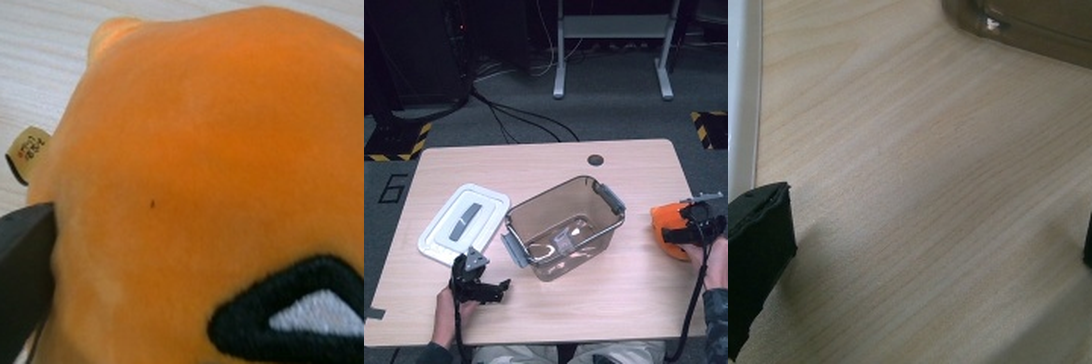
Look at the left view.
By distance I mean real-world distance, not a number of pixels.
How far is it from point x=56, y=95 over to point x=56, y=15?
Answer:
about 4.7 cm
38 cm: is point x=95, y=15 farther than that from the camera? True or false?
Answer:
false
I want to know how far point x=325, y=15 is from the camera.
Answer:
about 20.9 cm
Point x=32, y=45 — depth?
Answer:
about 19.3 cm
how far is point x=291, y=4 from point x=47, y=60 in real life
Answer:
about 13.1 cm
Could you tell me how far apart point x=325, y=15 and point x=32, y=45 really are?
Answer:
about 15.2 cm
What's the distance to point x=56, y=15 from the camera position?
Answer:
about 20.0 cm
